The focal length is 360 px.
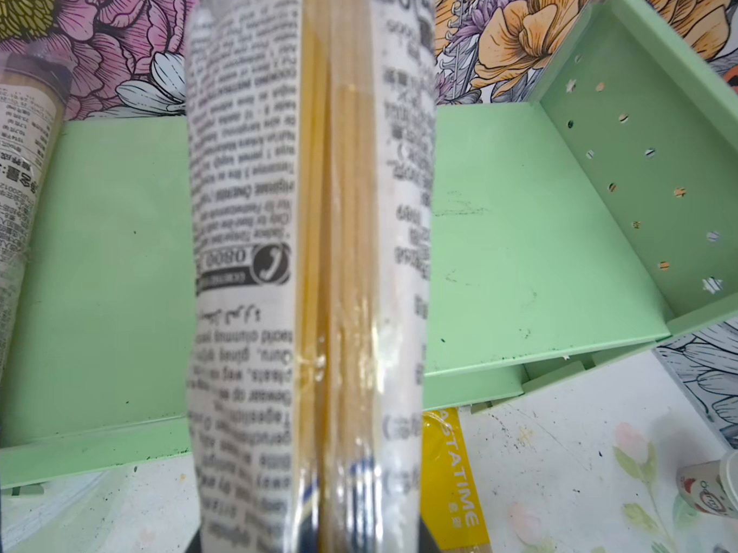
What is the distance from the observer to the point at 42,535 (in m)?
0.32

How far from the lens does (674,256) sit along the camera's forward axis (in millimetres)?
256

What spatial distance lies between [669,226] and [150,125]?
0.34m

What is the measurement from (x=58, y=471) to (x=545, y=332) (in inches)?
14.34

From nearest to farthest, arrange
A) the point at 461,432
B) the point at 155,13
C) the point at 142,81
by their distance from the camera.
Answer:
1. the point at 155,13
2. the point at 142,81
3. the point at 461,432

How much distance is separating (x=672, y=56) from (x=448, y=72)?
0.37 m

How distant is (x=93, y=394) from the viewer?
15.5 cm

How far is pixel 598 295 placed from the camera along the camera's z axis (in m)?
0.25

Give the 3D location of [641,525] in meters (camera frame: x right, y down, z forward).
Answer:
(0.312, 0.274, 0.481)

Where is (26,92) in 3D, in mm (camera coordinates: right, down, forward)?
(-207, -104, 192)

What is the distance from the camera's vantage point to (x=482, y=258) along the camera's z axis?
247 millimetres

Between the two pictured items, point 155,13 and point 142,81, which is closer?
point 155,13

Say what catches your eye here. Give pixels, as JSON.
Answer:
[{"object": "clear spaghetti bag", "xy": [255, 223]}]

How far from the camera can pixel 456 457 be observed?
0.43 m

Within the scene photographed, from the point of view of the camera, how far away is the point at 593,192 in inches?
11.76

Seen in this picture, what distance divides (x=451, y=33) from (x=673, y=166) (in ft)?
1.18

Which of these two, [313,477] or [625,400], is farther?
[625,400]

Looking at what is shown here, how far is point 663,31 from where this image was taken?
9.54 inches
